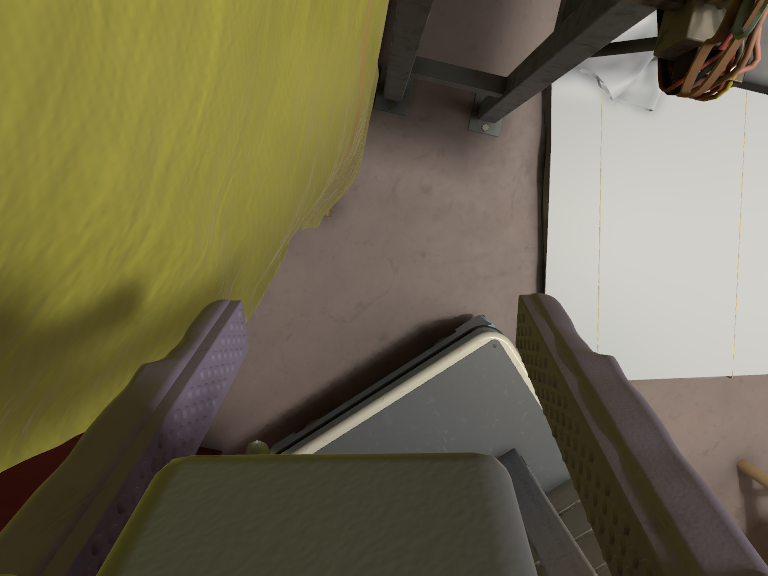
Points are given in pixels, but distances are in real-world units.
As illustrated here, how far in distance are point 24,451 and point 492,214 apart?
1.079 m

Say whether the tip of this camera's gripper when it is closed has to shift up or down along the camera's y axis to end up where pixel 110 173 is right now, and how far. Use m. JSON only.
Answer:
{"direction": "up", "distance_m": 0.046}

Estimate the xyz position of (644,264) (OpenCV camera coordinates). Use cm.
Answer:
(55.1, -5.0, 118.4)

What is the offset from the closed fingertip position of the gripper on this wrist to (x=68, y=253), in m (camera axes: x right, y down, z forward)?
(-0.099, -0.021, 0.009)

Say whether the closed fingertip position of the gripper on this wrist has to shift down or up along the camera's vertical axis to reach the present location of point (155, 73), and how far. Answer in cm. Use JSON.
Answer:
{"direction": "up", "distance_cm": 8.1}

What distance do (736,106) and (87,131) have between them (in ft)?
4.323

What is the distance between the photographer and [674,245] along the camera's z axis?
1.181 m

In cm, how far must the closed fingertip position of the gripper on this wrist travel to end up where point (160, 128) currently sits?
10.6

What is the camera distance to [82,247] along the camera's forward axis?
18.2cm

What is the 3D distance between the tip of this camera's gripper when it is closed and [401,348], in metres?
1.090

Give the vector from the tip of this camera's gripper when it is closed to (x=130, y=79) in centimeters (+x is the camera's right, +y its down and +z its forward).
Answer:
(-7.7, -7.4, 0.3)

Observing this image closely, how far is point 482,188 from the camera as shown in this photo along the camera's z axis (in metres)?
1.211

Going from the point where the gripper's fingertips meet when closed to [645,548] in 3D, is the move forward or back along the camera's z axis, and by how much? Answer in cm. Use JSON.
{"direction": "back", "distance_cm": 8.8}

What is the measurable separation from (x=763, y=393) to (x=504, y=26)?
101.6 cm

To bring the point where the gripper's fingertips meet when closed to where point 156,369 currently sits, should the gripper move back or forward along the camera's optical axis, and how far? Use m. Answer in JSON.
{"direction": "back", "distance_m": 0.041}

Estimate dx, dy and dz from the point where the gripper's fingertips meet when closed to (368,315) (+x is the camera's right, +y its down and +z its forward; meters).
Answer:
(-0.033, 0.051, 1.070)

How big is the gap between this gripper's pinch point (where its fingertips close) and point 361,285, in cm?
106.2

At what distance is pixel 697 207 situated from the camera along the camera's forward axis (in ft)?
3.845

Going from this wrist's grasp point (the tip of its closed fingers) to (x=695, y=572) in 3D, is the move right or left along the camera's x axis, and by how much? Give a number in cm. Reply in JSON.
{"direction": "right", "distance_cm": 4.2}

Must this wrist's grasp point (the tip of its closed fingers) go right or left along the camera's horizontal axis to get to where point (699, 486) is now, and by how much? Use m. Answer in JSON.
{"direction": "right", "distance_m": 0.051}
